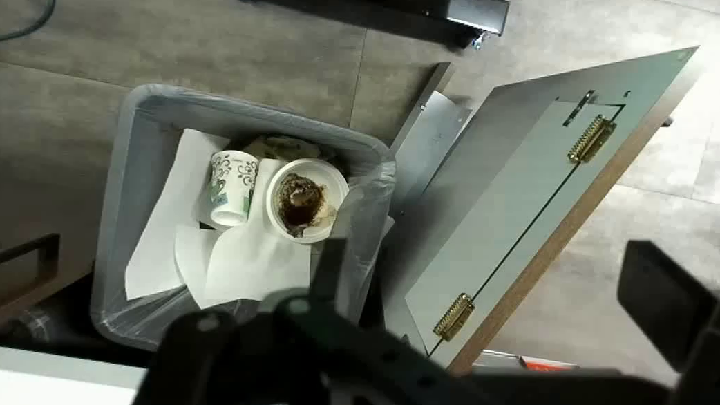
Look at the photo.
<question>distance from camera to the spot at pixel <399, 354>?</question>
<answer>around 0.093 meters</answer>
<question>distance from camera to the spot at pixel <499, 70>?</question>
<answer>around 1.238 meters</answer>
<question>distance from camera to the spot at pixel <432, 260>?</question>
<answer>around 0.746 meters</answer>
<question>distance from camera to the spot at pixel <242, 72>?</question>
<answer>around 1.256 meters</answer>
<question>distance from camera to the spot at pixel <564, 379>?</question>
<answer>around 0.093 meters</answer>
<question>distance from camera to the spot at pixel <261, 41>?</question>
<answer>around 1.243 meters</answer>
